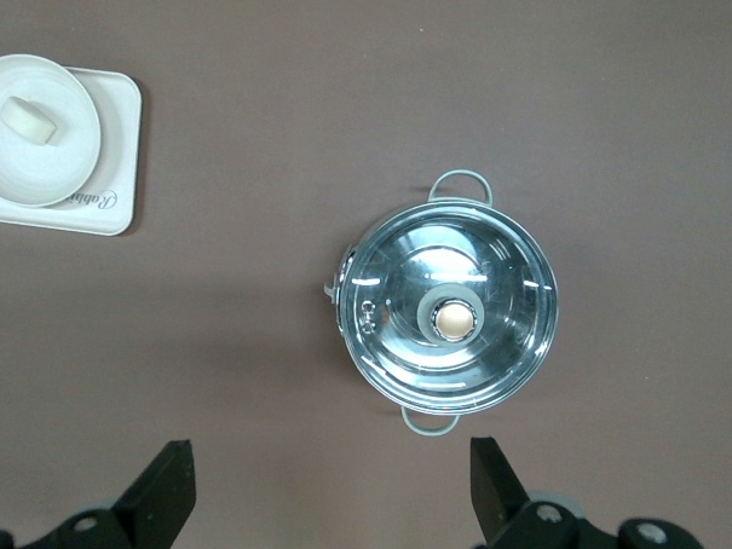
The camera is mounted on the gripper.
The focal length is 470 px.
From the viewpoint of this photo, the surface at (703, 126) is 61.9 cm away.
Checking the surface at (336, 301) against the surface at (224, 456), the farther from the camera turns out to be the surface at (224, 456).
The vector from the surface at (238, 397) to the surface at (203, 360) has a length of 7.3 cm.
The estimated depth of the surface at (203, 360) from the camera is 67.4 cm.
Seen from the camera, the surface at (238, 397) lies at a depth of 67.8 cm.
The distance from the surface at (462, 516) to the surface at (224, 456) is 36.3 cm.
The straight-line distance between the surface at (336, 301) and the surface at (47, 84) is 50.7 cm.
